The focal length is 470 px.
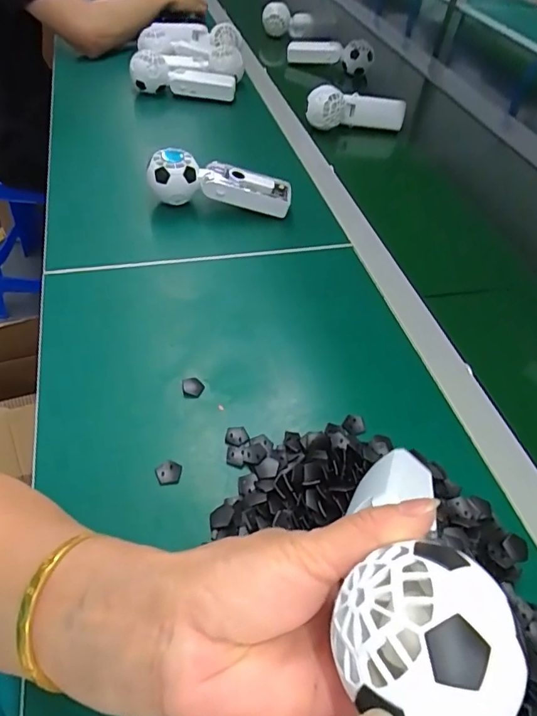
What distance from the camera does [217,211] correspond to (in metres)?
0.585

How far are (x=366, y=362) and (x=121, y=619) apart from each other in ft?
1.077

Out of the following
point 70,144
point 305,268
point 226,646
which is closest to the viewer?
point 226,646

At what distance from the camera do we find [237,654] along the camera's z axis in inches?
6.63

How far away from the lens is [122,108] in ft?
2.605

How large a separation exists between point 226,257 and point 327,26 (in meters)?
0.923

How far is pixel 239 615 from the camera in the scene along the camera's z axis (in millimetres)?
167

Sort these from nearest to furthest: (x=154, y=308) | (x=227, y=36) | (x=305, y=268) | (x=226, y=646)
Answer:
(x=226, y=646)
(x=154, y=308)
(x=305, y=268)
(x=227, y=36)

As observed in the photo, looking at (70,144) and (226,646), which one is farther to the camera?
(70,144)

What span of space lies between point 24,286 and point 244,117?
0.875 metres

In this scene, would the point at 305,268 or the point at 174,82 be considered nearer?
the point at 305,268

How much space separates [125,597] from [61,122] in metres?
0.807

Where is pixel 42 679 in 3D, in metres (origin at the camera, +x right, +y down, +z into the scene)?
(-0.089, 0.127, 0.185)

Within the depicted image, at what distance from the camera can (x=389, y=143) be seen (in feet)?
2.715

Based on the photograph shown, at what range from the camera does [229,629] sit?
6.56 inches

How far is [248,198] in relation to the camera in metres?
0.571

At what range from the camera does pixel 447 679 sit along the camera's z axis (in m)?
0.137

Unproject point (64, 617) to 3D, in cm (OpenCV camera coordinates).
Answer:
(-8.0, 10.2, 18.3)

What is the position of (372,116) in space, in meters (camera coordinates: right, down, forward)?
(0.179, -0.416, 0.806)

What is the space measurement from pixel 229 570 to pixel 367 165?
831 millimetres

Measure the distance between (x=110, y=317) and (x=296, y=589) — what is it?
0.354 metres

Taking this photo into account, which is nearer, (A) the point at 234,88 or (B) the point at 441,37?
(A) the point at 234,88

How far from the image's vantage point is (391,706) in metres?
0.141
